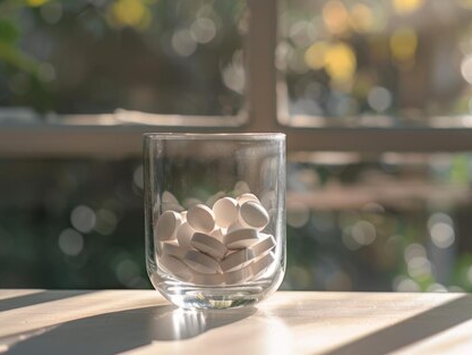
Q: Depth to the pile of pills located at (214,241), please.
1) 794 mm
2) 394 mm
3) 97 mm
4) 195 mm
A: 1)
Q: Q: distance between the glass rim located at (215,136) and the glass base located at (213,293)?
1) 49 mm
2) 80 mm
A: 2)
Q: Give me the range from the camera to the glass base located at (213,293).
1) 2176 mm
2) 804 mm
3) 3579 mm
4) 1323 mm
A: 2)
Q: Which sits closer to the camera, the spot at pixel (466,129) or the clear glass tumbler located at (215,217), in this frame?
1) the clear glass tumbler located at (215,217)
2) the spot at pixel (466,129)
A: 1)
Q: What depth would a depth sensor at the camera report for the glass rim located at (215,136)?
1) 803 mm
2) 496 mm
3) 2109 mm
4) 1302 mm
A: 1)
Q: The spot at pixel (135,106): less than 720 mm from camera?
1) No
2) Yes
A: 1)
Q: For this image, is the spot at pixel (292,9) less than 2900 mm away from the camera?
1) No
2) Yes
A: 2)
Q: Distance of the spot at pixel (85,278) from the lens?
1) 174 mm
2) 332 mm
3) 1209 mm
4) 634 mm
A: 3)
